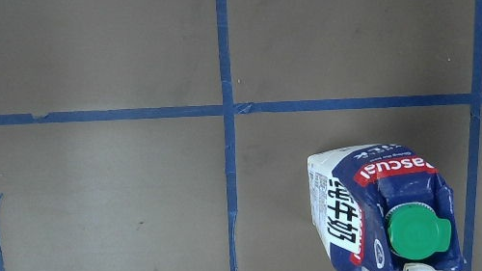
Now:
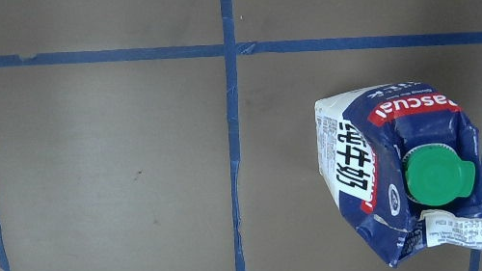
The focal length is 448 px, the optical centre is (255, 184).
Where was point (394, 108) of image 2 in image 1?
[377, 170]
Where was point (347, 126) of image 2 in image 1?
[336, 183]
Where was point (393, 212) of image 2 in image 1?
[379, 265]
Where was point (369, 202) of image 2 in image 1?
[357, 254]
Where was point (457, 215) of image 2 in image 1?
[436, 268]
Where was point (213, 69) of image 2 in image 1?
[212, 127]
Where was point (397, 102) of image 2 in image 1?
[380, 164]
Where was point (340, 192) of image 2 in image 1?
[331, 244]
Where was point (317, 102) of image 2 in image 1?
[310, 158]
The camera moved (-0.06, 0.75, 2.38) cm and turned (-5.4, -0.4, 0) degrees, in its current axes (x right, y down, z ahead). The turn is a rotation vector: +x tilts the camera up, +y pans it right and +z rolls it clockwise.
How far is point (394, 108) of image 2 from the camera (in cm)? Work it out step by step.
In image 1: (377, 170)
Lens distortion: small
Without the rotation = (377, 170) rotated by (5.4, 0.4, 0) degrees = (381, 127)
Parallax in y = 127 − 108 = 19 px
Pixels from centre = 127 − 184 = -57 px
Depth = (focal length × move down − pixels from centre × move ahead) ÷ parallax = (448 × 0.75 − (-57) × 2.38) ÷ 19 = (336 − (-135.66)) ÷ 19 = 471.66 ÷ 19 = 24.8 cm
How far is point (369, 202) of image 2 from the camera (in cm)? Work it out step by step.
In image 1: (357, 254)
Lens distortion: small
Without the rotation = (357, 254) rotated by (5.4, 0.4, 0) degrees = (359, 211)
Parallax in x = 359 − 369 = -10 px
Pixels from centre = 359 − 255 = 104 px
Depth = (focal length × move right − pixels from centre × move ahead) ÷ parallax = (448 × (-0.06) − 104 × 2.38) ÷ (-10) = (-26.88 − 247.52) ÷ (-10) = -274.4 ÷ (-10) = 27.4 cm
